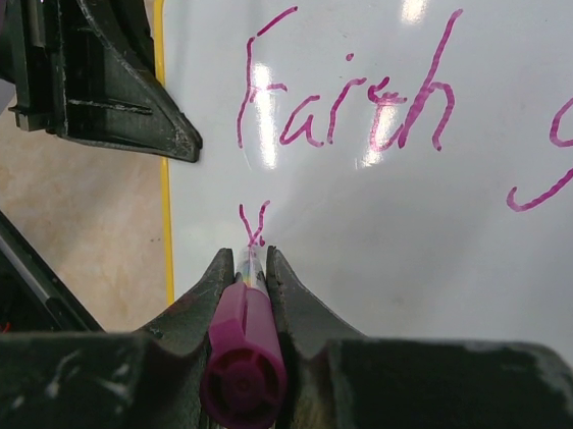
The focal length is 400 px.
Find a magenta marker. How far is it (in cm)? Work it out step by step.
Location: (245, 378)
Edges: (209, 336), (279, 347)
Apparent size = sqrt((279 - 209)^2 + (347 - 336)^2) = 71 px
Actual size: about 1.3 cm
Depth = focal length * actual size / apparent size = 400 * 1.3 / 71 = 7.3 cm
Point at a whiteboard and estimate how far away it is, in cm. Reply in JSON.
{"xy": [403, 97], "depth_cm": 16.0}
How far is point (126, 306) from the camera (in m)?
0.368
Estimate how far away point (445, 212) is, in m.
0.163
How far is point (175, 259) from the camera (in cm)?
25.3
